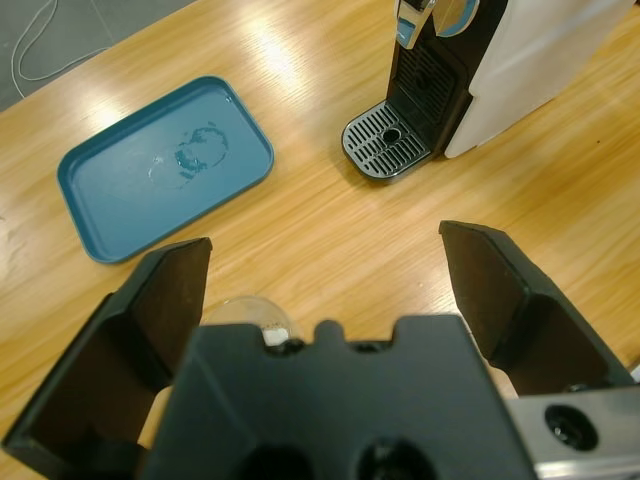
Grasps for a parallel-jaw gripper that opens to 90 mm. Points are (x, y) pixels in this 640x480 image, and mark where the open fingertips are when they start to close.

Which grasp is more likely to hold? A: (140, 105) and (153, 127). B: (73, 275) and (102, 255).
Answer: A

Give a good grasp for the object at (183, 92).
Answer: [[188, 207], [200, 228]]

